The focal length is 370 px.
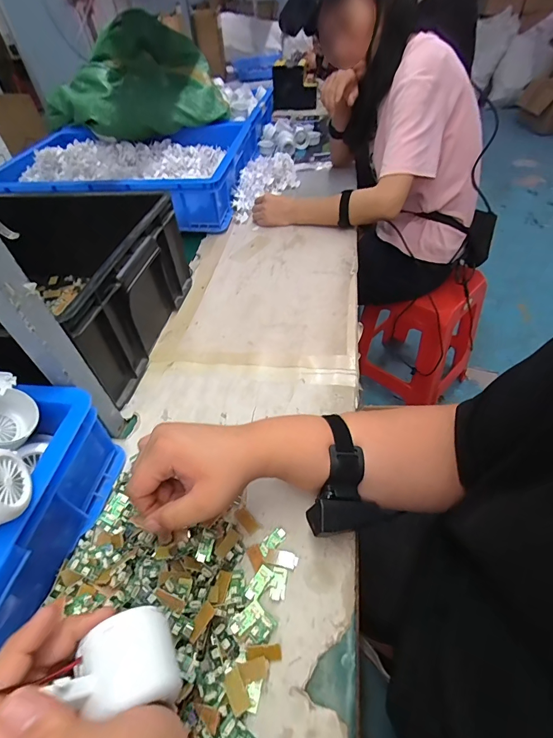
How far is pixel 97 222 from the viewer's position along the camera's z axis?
720 mm

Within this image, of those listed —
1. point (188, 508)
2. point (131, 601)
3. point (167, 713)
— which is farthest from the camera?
point (131, 601)

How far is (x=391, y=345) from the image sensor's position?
1667 millimetres

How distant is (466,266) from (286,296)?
67.8cm

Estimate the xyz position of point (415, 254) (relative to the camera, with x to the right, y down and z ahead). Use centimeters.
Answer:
(36.7, -30.2, 97.5)

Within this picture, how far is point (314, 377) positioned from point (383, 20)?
84.4 cm

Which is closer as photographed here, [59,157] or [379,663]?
[379,663]

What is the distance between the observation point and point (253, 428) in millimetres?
363

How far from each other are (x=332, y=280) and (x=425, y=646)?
574 millimetres

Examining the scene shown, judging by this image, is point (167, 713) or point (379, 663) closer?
point (167, 713)

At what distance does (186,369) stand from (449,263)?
2.635 ft

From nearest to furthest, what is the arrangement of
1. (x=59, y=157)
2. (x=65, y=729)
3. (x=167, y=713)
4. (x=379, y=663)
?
(x=65, y=729) → (x=167, y=713) → (x=379, y=663) → (x=59, y=157)

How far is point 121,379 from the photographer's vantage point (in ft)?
1.787

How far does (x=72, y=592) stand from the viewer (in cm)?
35.5

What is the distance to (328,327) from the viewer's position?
24.18 inches

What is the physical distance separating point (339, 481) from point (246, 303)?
1.330 feet

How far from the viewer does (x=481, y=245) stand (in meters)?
1.015

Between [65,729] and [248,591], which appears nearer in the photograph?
[65,729]

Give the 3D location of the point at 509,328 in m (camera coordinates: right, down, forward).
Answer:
(1.038, -0.179, 1.626)

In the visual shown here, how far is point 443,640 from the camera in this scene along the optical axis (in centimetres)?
32.7

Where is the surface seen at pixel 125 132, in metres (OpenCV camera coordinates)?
(-0.417, -0.654, 1.042)

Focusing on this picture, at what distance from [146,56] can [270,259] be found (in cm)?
81.9

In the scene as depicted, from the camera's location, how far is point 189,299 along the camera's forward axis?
0.703 m
